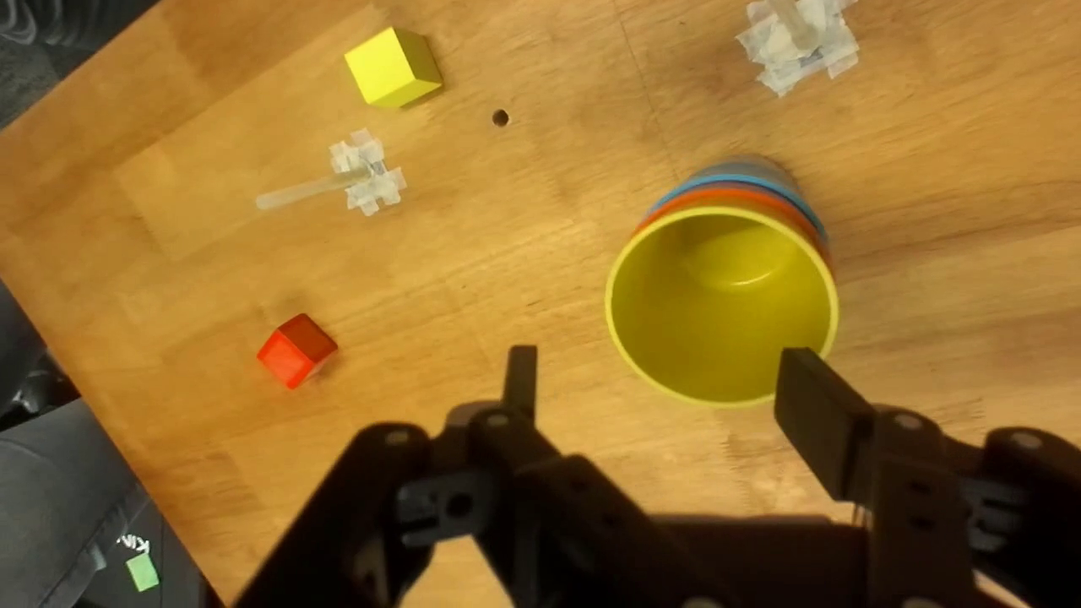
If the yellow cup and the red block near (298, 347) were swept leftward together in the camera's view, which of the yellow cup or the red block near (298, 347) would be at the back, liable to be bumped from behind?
the yellow cup
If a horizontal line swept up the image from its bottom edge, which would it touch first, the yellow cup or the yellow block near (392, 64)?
the yellow cup
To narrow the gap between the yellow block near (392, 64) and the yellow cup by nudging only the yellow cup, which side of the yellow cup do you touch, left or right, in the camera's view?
right
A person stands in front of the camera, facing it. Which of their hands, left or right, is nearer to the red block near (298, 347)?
right
